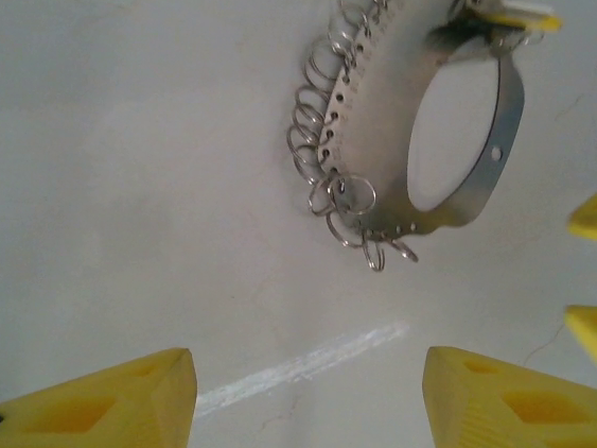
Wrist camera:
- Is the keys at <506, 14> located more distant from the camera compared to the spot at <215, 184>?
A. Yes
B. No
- A
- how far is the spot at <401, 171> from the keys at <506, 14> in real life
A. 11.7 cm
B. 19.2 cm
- A
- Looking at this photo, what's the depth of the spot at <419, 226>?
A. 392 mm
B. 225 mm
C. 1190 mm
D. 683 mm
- B
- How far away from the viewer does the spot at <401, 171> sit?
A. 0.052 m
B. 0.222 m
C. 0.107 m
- B
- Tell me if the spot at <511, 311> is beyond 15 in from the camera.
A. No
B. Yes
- A
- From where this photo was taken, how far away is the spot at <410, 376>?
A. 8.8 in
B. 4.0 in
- A
